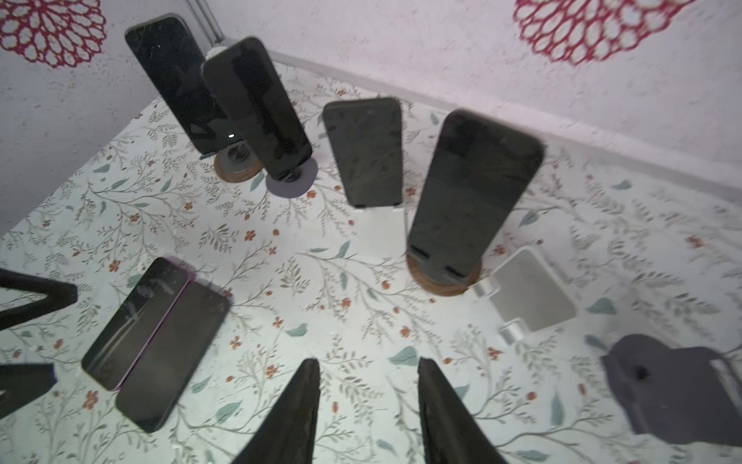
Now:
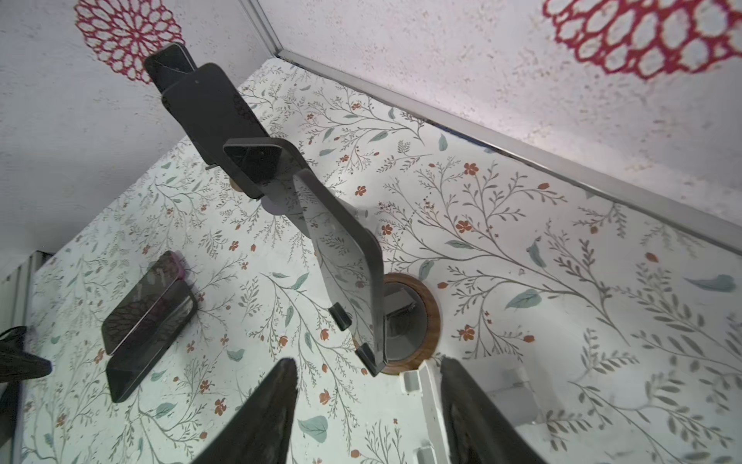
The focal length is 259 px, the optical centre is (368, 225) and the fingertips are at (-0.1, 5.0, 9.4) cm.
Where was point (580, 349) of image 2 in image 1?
[569, 240]
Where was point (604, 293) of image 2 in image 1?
[572, 203]
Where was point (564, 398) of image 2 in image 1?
[570, 271]
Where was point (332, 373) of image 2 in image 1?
[404, 312]
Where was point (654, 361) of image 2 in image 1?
[608, 234]
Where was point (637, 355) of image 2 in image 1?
[599, 234]
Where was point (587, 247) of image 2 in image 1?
[555, 177]
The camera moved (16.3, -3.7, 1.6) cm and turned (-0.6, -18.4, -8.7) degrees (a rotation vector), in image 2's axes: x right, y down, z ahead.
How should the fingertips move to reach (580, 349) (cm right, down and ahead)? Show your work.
Match in image 1: (569, 240)
Lens distortion: small
Without the rotation = (569, 240) rotated by (0.6, 18.4, 8.7) degrees = (747, 294)
Disparity in x = 747 - 580 = 167 px
Pixels from centre = 747 - 368 = 379 px
Depth = (focal length * move right - pixels from centre * move ahead) / disparity = (259 * 16.3 - 379 * 1.6) / 167 = (4221.7 - 606.4) / 167 = 3615.3 / 167 = 21.6 cm
Right of the camera ~ 17.7 cm
Down from the camera ~ 9.7 cm
Offset = (right, down, depth) - fingertips = (17.7, 9.7, 21.6) - (-0.1, 5.0, 9.4) = (17.8, 4.7, 12.2) cm
Between the fingers? no
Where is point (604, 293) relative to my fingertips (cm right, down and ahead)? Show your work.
Match in image 1: (572, 203)
Lens distortion: small
Without the rotation = (572, 203) rotated by (0.6, 18.4, 8.7) degrees = (763, 243)
Disparity in x = 763 - 604 = 159 px
Pixels from centre = 763 - 368 = 395 px
Depth = (focal length * move right - pixels from centre * move ahead) / disparity = (259 * 16.3 - 395 * 1.6) / 159 = (4221.7 - 632) / 159 = 3589.7 / 159 = 22.6 cm
Right of the camera ~ 20.6 cm
Down from the camera ~ 5.6 cm
Offset = (right, down, depth) - fingertips = (20.6, 5.6, 22.6) - (-0.1, 5.0, 9.4) = (20.7, 0.6, 13.2) cm
Between the fingers? no
